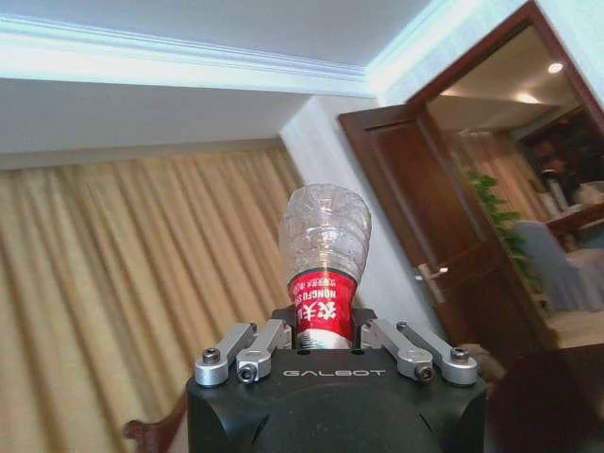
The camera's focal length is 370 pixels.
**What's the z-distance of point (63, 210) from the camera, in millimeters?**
1983 millimeters

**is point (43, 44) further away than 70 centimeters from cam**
yes

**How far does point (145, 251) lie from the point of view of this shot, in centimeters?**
219.1 centimeters

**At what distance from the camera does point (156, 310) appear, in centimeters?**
208.0 centimeters

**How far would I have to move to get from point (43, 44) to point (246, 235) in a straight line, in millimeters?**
1571 millimeters

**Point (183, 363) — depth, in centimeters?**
205.4 centimeters

